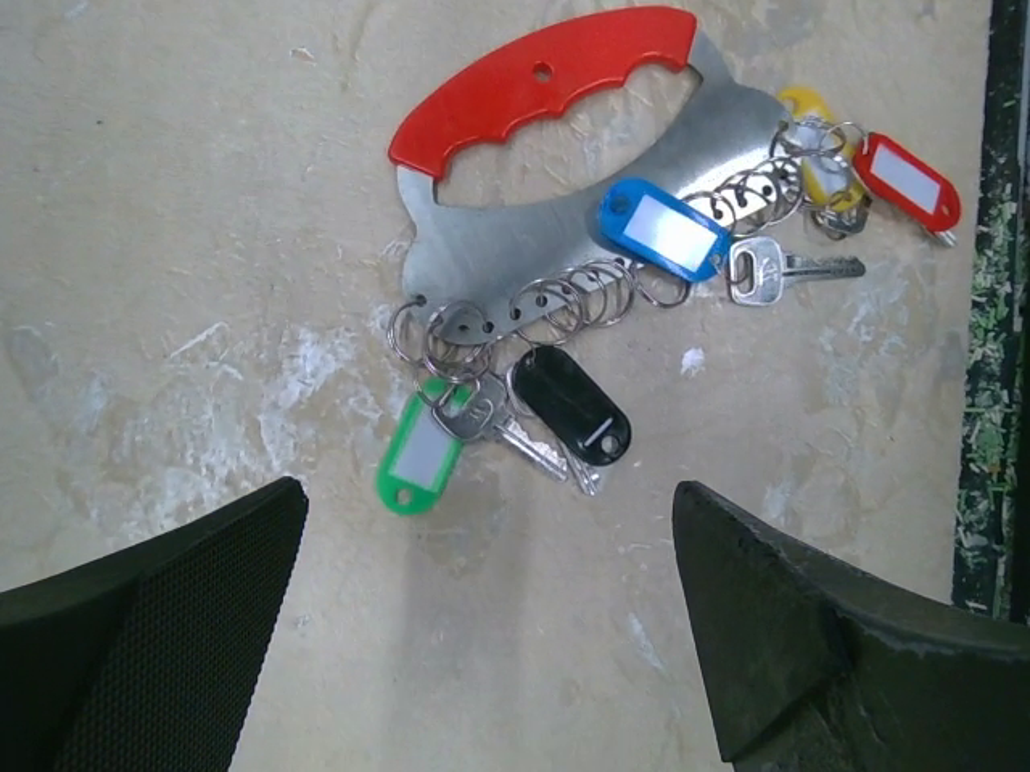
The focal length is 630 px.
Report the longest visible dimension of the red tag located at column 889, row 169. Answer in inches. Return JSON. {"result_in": 1.8}
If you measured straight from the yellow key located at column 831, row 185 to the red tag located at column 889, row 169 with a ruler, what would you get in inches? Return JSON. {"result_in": 0.8}
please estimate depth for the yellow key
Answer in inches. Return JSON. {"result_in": 9.0}
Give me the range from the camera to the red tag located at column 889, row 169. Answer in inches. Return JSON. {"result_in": 8.9}
